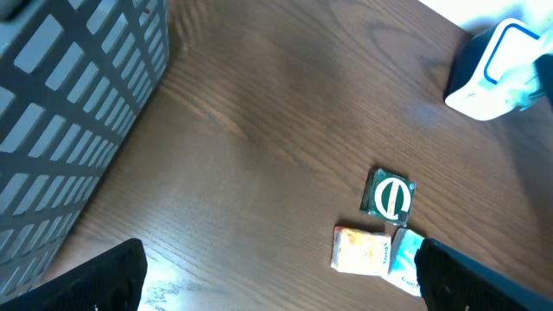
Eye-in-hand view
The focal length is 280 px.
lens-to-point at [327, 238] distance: 14.9 inches.
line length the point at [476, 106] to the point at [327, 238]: 12.2 inches.
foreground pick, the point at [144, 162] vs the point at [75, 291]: The point at [75, 291].
